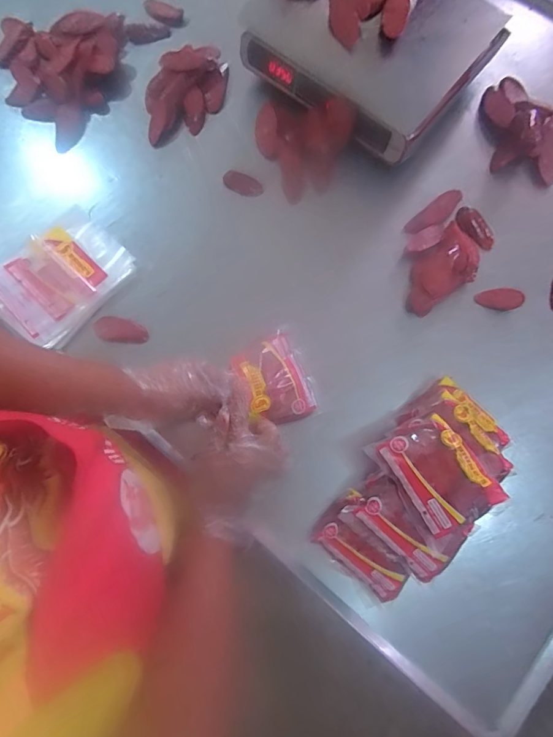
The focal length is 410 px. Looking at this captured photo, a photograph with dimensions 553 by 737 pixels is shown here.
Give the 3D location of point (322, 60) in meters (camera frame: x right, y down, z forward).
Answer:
(0.074, -0.490, 0.648)

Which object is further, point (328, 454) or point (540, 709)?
point (540, 709)

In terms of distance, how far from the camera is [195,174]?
2.381ft

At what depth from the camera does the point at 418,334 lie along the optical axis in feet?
2.112

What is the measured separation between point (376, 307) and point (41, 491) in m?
0.525

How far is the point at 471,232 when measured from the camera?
2.216 feet

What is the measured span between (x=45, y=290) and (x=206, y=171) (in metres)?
0.340

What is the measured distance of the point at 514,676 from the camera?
20.93 inches

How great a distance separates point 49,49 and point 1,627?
0.875m

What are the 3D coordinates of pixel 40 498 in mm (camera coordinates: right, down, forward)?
(-183, 101, 316)

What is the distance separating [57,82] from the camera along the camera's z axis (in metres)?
0.725

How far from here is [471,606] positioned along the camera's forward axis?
0.555 metres

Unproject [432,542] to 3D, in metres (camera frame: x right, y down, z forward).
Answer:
(0.186, 0.208, 0.486)

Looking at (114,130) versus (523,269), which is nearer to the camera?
(523,269)

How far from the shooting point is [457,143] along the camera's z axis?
70.4cm

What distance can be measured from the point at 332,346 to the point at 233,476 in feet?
0.881

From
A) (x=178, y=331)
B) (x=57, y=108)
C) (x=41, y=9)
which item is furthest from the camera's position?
(x=41, y=9)

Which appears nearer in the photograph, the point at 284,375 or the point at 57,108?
the point at 284,375

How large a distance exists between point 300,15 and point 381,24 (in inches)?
5.24

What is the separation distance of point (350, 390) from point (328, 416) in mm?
55

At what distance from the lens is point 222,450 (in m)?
0.532

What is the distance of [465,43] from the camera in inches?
24.23

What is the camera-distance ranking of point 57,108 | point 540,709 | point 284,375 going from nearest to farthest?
point 284,375 → point 57,108 → point 540,709
